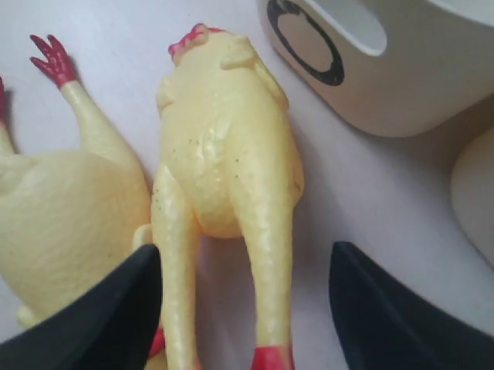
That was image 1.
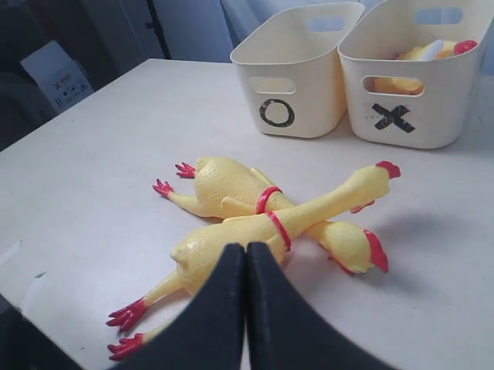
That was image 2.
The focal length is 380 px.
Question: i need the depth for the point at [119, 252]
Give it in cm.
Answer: 53.7 cm.

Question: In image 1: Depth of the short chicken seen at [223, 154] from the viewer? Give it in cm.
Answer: 18.2 cm.

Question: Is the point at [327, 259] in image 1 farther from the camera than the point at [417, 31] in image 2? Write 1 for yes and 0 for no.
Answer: 0

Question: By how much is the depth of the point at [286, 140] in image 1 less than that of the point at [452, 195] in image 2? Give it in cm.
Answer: 28.8 cm.

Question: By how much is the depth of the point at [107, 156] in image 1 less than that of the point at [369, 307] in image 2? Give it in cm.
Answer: 15.9 cm.

